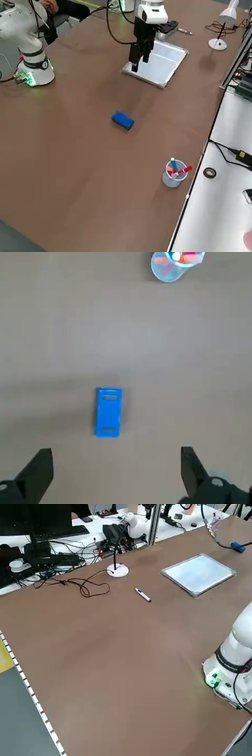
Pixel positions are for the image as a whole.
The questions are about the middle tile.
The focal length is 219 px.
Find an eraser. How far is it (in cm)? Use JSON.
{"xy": [108, 411], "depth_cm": 47.4}
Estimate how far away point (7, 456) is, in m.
0.485
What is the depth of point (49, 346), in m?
0.482
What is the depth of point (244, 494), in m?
0.096
